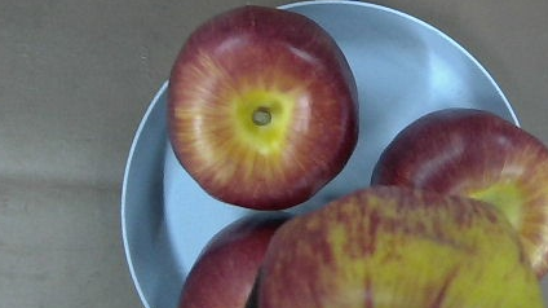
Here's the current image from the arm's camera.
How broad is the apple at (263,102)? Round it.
Maybe 7cm.
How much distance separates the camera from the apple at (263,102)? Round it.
Maybe 21cm.
